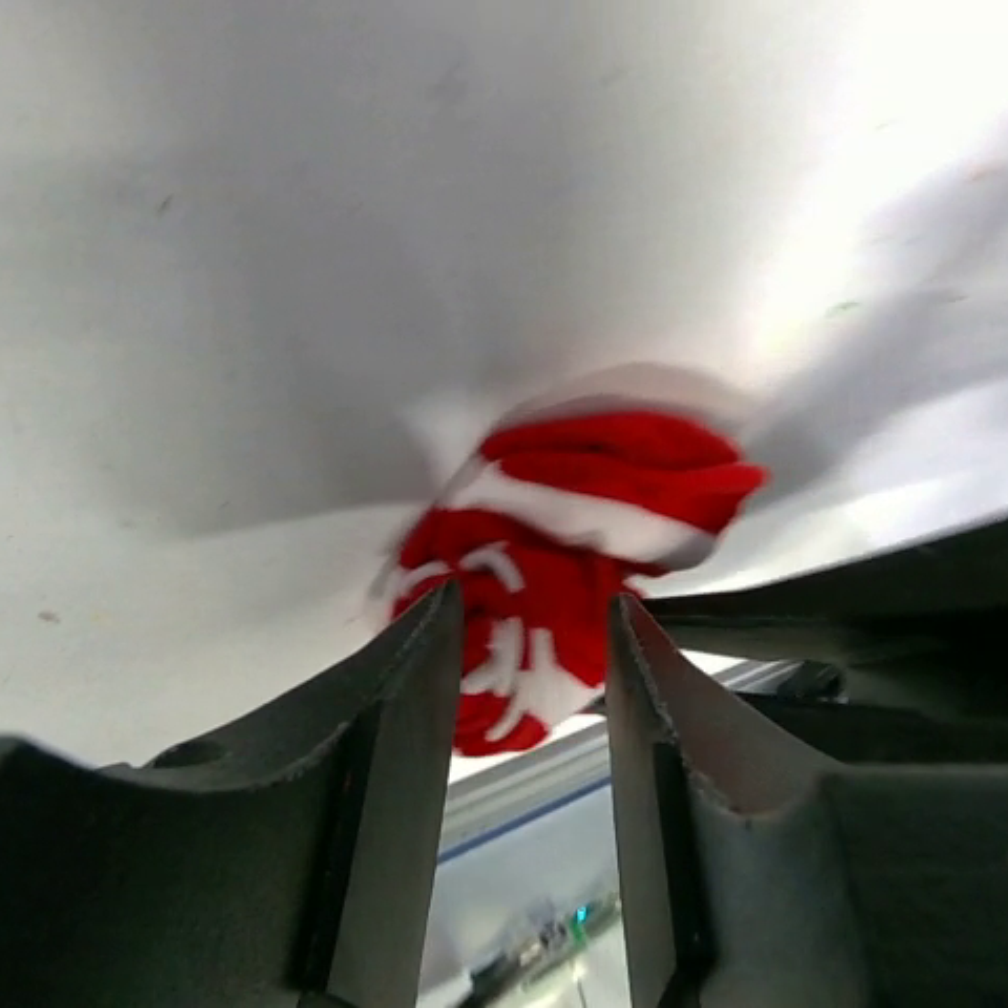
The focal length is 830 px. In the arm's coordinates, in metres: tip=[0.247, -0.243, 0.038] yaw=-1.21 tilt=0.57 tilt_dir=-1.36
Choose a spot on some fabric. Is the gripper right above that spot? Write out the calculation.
Fabric: at (565, 509)
Spot straight below the gripper: (453, 486)
Error right in the picture ≈ 0.021 m
Error up in the picture ≈ -0.014 m
Picture right, in the arm's axes = (cos(yaw), sin(yaw)) = (cos(-1.21), sin(-1.21)) = (0.353, -0.936)
Picture up, in the arm's axes = (-sin(yaw), cos(yaw)) = (0.936, 0.353)
Move = error right × picture right + error up × picture up = 0.021 × (0.353, -0.936) + (-0.014) × (0.936, 0.353) = (-0.006, -0.025) m
New position = tip + move = (0.247, -0.243) + (-0.006, -0.025) = (0.241, -0.268) m
Length of the move = √((-0.006)² + (-0.025)²) = 0.026 m
Lined up (within 0.02 m)? 0.026 ≥ 0.02, so no
